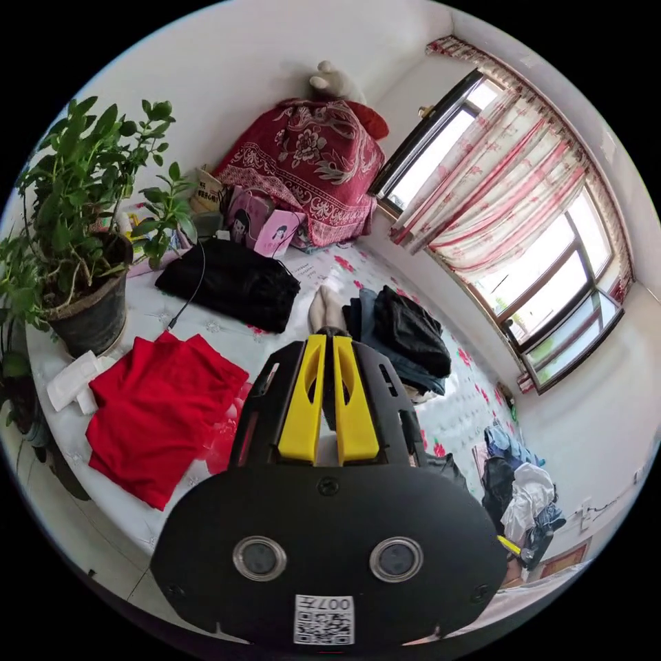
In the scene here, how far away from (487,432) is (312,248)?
1.64 metres

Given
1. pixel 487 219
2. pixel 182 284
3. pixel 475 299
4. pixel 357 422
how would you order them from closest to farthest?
pixel 357 422 < pixel 182 284 < pixel 487 219 < pixel 475 299

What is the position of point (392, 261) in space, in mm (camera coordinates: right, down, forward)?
(586, -748, 1782)

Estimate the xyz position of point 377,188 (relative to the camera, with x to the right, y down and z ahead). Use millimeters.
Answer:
(316, -1064, 1131)

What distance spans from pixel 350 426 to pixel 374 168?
1.41m

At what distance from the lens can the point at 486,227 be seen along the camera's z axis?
124.4 cm

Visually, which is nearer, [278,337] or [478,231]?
[278,337]

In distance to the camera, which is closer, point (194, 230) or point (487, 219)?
point (194, 230)

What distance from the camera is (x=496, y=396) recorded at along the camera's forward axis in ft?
5.27

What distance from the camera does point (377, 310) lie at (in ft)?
2.01

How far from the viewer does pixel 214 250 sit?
0.55 meters

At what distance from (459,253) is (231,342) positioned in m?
1.91

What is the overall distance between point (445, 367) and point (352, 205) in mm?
1021

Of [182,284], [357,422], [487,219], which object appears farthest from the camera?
[487,219]

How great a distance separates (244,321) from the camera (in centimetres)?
53.2

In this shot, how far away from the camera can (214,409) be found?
0.33 meters

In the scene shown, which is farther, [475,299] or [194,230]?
[475,299]

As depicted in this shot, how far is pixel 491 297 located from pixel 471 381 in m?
1.04

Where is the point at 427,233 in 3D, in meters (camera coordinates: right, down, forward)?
(0.815, -0.903, 1.432)

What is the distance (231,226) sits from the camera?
0.66 m

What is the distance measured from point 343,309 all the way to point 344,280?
362 millimetres

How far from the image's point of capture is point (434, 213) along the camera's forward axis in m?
1.26

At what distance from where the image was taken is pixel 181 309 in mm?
424
